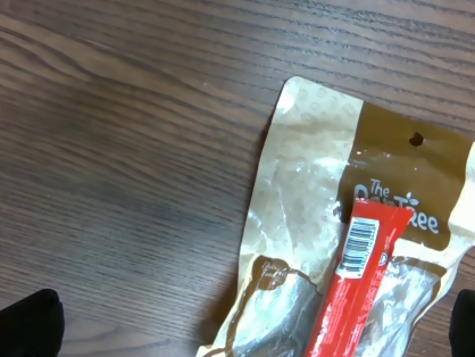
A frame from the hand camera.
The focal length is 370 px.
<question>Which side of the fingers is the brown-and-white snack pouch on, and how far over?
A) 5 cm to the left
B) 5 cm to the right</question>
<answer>B)</answer>
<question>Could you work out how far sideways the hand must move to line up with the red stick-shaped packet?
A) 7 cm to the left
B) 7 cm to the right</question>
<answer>B)</answer>
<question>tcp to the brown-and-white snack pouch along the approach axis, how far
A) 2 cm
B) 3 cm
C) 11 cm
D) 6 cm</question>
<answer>C)</answer>
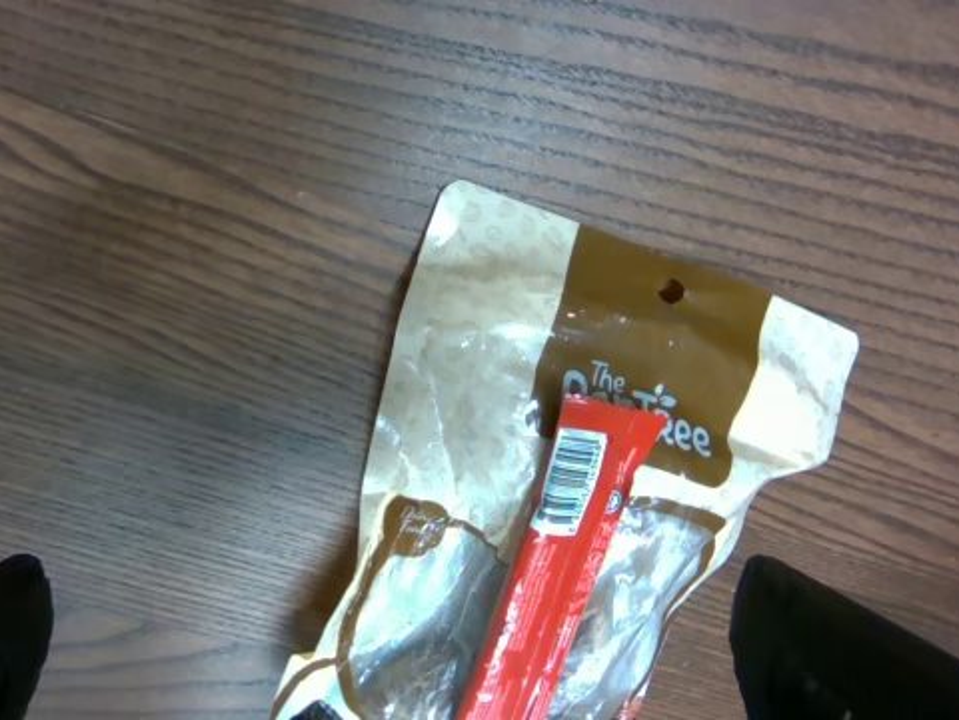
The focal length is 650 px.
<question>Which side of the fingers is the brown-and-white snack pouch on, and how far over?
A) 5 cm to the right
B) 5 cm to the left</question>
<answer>A)</answer>
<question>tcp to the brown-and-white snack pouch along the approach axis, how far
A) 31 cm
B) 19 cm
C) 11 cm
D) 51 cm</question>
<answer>C)</answer>
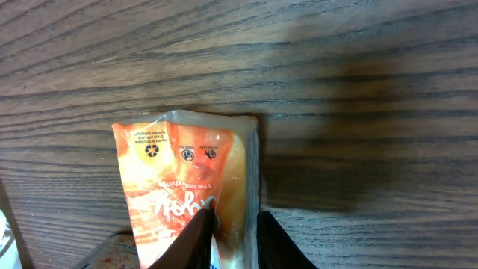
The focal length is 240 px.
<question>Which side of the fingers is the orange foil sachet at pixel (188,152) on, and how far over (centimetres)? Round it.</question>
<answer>2 cm to the left</answer>
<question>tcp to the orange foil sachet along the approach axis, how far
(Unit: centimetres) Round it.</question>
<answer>1 cm</answer>
